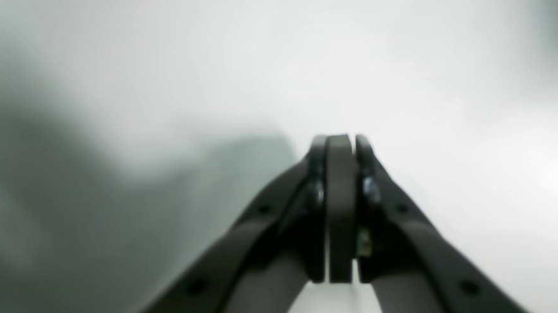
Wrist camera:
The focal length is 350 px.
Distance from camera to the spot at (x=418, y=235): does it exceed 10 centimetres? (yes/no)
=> no
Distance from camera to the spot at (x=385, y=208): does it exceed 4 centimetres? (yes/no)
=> yes
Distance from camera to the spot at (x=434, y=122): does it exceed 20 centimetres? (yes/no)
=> no
